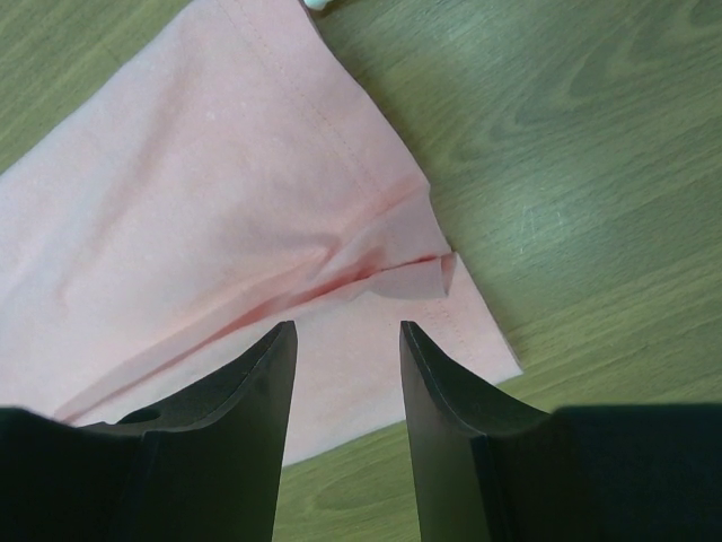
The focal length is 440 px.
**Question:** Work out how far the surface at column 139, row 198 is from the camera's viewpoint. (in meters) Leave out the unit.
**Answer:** 0.205

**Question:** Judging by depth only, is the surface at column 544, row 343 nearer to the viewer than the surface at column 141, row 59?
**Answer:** No.

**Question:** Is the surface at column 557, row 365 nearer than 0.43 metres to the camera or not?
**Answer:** Yes.

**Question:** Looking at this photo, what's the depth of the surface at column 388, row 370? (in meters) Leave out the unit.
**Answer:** 0.226

